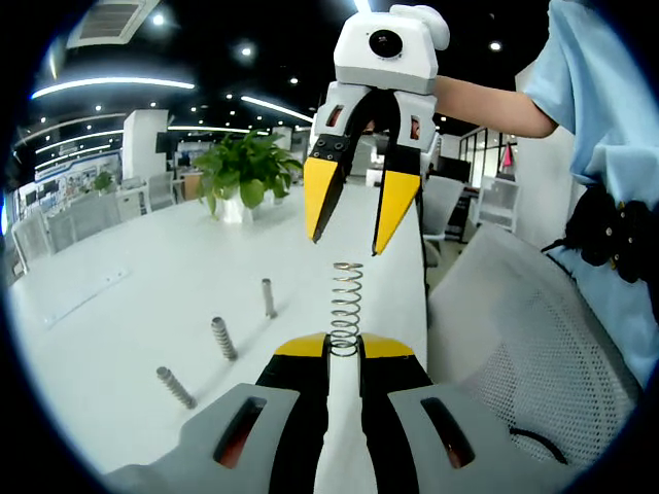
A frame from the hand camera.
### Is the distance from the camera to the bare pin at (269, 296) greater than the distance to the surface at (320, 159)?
Yep.

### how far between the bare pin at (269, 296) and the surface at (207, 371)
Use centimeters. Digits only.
12.6

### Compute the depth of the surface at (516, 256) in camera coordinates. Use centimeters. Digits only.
19.1

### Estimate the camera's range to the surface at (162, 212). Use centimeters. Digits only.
77.9

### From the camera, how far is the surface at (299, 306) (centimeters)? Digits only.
30.5

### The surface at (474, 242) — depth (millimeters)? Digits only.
281

